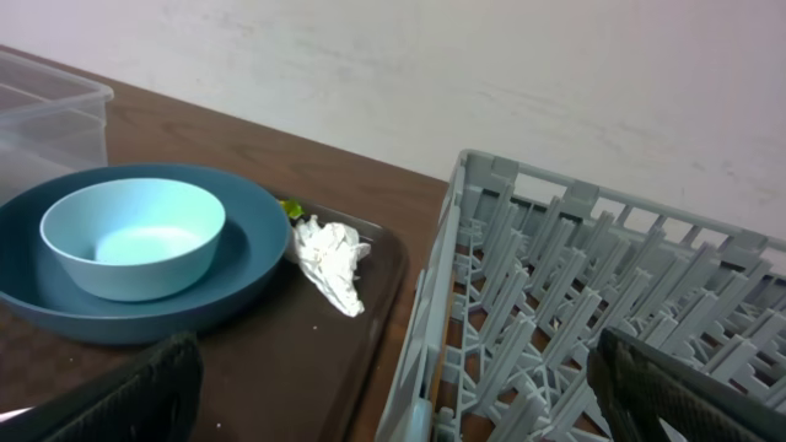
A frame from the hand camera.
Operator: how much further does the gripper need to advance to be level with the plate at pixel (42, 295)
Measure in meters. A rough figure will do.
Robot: 0.15 meters more.
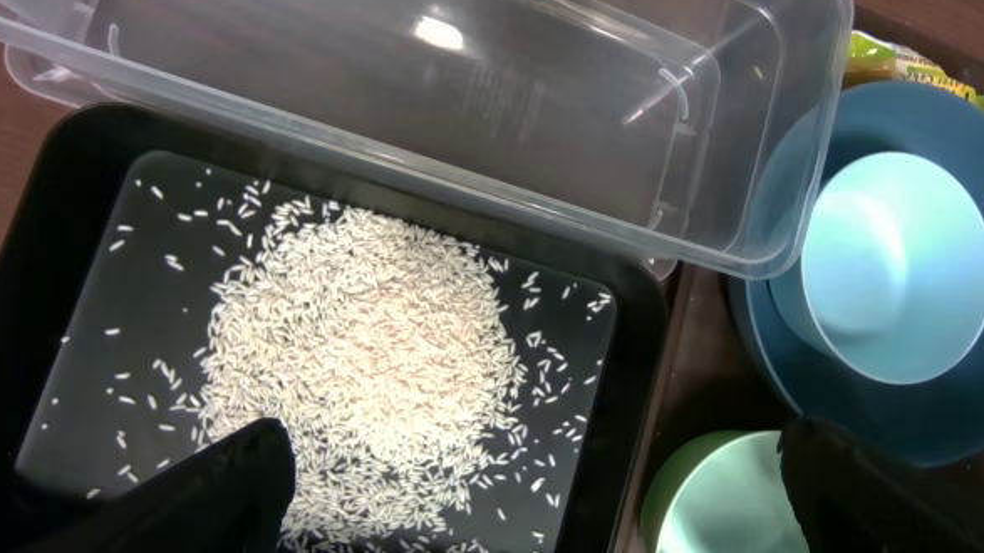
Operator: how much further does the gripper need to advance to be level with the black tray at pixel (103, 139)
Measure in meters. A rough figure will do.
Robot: 0.16 meters more.
